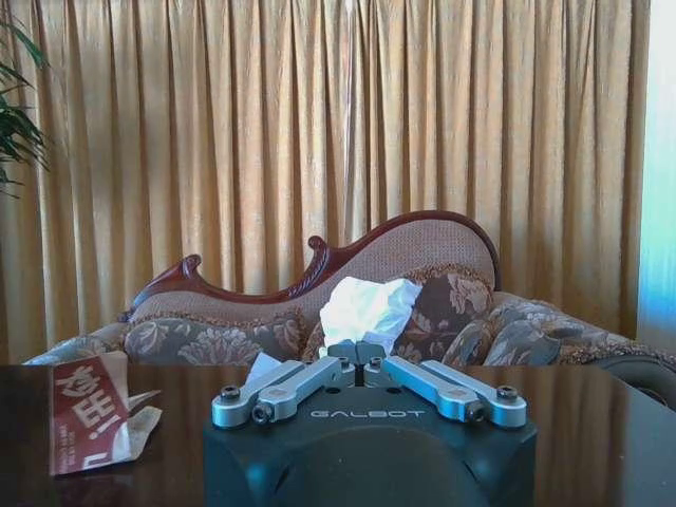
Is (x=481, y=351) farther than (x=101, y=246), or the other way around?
(x=101, y=246)

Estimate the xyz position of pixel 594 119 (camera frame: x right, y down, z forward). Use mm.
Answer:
(1477, -770, 2328)

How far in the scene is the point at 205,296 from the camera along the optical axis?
1838 mm

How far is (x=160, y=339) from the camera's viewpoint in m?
1.57

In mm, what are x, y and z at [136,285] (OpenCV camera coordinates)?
(-1170, 180, 2444)

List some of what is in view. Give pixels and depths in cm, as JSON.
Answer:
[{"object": "wrapper", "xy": [90, 415], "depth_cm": 41.6}]

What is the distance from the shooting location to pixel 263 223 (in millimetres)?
2358

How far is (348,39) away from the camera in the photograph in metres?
2.27

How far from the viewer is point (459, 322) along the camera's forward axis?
152.3cm

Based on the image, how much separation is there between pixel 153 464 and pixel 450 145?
2.29 meters

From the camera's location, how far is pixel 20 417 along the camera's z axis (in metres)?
0.50

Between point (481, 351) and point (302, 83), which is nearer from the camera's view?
point (481, 351)

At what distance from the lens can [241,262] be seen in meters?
2.41

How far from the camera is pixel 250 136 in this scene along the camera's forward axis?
7.621 ft

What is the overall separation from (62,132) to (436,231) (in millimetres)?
2145

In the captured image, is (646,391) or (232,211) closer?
(646,391)

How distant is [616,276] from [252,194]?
2.12m

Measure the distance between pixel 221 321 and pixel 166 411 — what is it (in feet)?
3.92
